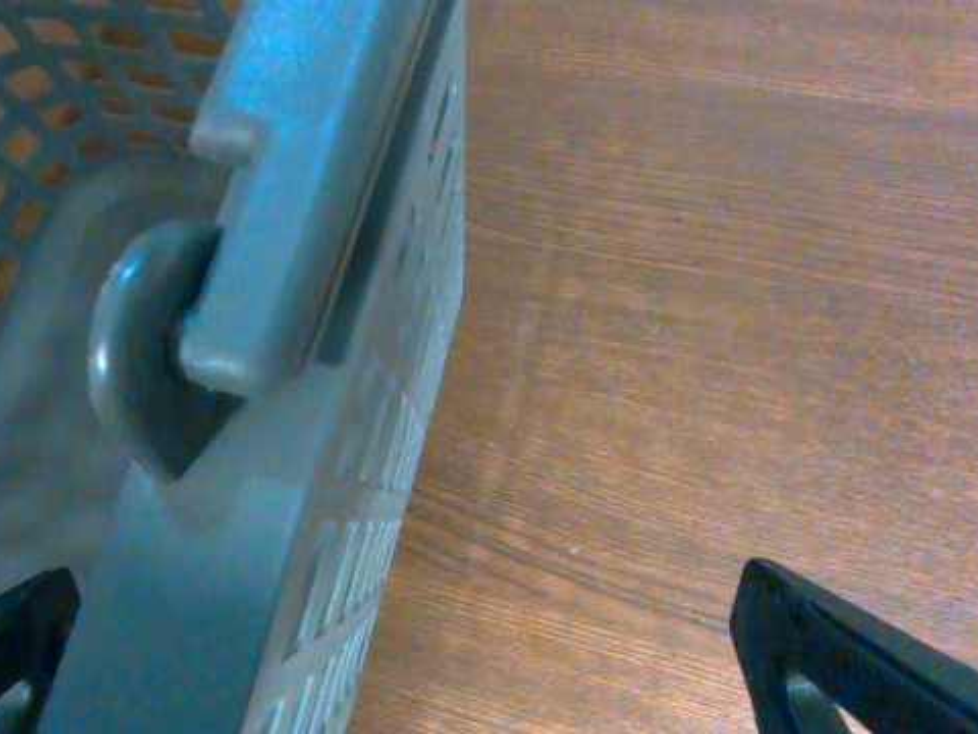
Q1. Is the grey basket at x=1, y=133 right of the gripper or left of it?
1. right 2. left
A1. 2

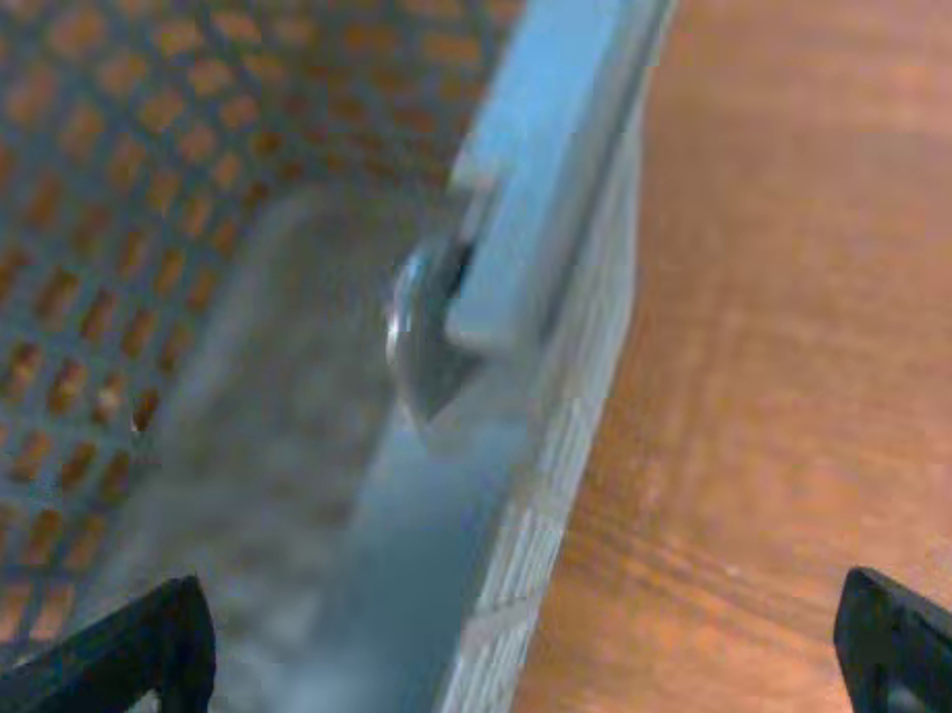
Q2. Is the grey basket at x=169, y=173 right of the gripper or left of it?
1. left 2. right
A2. 1

